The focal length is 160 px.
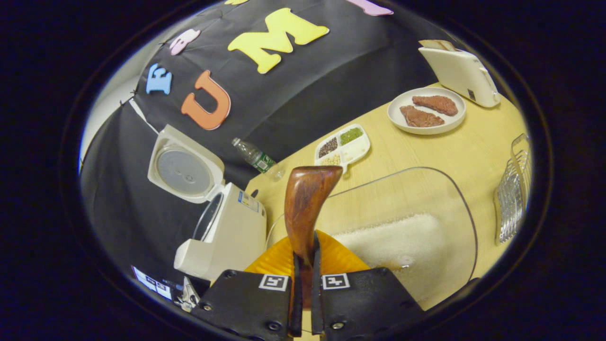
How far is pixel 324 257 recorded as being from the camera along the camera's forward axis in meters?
0.091

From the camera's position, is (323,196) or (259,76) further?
(259,76)

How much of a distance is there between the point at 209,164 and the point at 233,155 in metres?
0.418

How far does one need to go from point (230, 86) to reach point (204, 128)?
294 millimetres

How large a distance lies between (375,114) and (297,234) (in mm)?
488

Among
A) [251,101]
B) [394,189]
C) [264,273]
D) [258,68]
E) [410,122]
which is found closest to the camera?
[264,273]

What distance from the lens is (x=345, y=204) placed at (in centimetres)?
28.8

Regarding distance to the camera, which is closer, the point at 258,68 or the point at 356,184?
the point at 356,184

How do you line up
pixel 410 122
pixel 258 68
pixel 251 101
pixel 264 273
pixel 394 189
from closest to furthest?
1. pixel 264 273
2. pixel 394 189
3. pixel 410 122
4. pixel 258 68
5. pixel 251 101

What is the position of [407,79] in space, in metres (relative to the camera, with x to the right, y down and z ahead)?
(0.390, -0.404, 0.359)

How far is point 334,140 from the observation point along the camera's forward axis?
17.76 inches

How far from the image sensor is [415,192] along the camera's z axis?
19.6 cm

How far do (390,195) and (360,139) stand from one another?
0.667 feet

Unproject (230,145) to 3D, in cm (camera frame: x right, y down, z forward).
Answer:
(-36.8, -16.0, 69.2)

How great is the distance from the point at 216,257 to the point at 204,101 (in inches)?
28.90

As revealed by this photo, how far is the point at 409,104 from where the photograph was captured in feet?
1.021

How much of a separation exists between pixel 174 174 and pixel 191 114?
457mm

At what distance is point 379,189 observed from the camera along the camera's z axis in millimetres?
255

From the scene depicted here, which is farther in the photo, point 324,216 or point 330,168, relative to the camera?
point 324,216

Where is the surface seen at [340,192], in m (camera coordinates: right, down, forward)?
(0.079, 0.047, 0.317)

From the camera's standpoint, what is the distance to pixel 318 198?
0.267 feet

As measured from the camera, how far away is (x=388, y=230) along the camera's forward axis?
0.598 feet

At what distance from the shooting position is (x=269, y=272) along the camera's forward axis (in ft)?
0.241
